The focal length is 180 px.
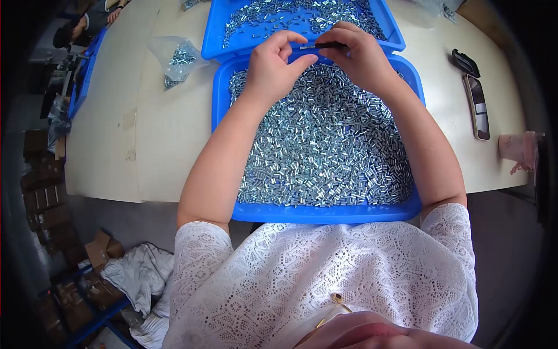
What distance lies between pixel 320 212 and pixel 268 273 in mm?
146

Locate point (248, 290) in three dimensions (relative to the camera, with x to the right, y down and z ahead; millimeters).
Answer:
(-33, 131, 186)

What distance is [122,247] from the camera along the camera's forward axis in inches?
76.45

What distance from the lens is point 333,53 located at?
0.185m

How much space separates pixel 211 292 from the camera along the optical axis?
15.6cm

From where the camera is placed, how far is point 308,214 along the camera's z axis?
0.310 m

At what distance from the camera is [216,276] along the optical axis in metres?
0.172

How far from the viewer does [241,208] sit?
0.331m

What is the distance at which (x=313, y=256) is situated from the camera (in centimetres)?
22.9

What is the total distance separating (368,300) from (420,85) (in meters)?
0.347

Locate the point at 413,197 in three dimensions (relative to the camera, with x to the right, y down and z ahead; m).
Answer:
(0.256, 0.028, 0.257)

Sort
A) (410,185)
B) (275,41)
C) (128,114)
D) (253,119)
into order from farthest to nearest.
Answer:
(128,114) → (410,185) → (253,119) → (275,41)

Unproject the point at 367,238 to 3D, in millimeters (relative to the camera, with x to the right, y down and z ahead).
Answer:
(137, 84, 233)

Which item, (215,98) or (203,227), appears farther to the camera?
(215,98)

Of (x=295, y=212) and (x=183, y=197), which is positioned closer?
(x=183, y=197)

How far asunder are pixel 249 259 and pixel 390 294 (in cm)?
18.2

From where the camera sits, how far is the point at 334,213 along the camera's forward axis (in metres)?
0.304

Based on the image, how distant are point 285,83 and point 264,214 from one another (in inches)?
8.72

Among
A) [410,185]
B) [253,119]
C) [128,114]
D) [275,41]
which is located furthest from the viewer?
[128,114]

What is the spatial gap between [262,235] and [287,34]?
28.9cm

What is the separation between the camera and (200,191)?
0.240 metres

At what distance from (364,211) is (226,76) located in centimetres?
35.1
